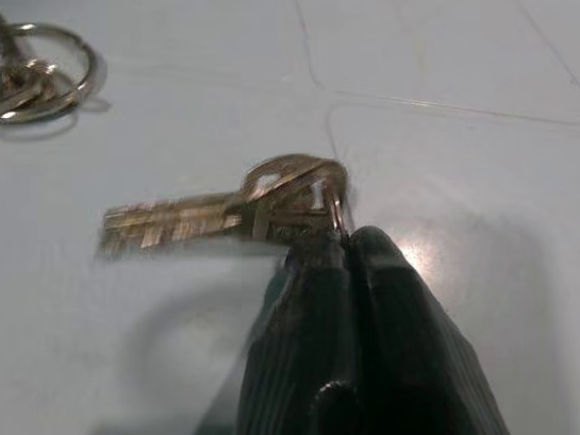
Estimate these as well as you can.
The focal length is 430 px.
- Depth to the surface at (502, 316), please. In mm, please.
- 98 millimetres
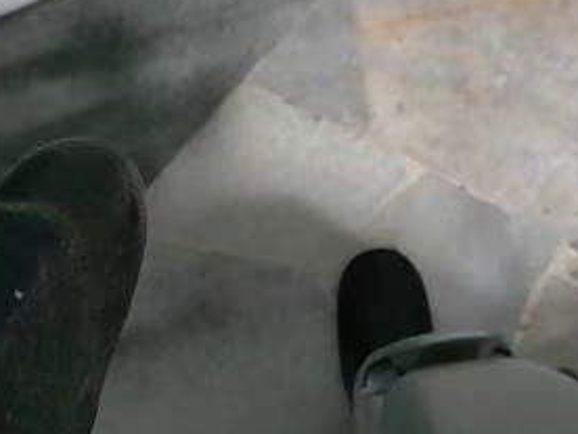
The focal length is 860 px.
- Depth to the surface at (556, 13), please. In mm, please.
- 633 millimetres
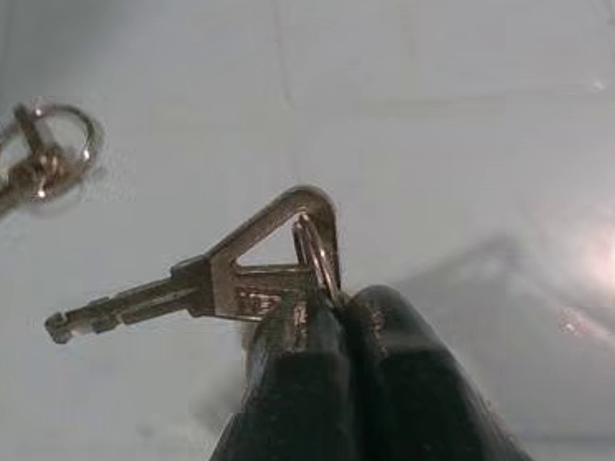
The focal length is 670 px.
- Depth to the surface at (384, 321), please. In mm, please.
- 85 millimetres
